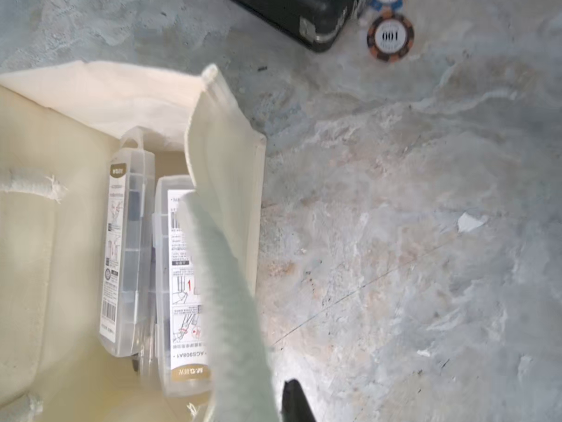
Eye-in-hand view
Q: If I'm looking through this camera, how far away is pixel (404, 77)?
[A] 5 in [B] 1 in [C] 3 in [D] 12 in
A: D
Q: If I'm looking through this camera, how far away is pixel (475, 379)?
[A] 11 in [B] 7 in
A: A
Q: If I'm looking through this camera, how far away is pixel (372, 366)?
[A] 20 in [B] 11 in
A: B
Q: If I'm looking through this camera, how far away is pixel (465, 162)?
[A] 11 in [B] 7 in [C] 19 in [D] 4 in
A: A
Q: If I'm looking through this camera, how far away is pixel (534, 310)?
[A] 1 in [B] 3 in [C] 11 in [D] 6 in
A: C
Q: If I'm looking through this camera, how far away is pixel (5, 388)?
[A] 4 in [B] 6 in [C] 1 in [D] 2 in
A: B
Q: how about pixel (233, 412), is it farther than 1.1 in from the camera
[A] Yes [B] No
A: A
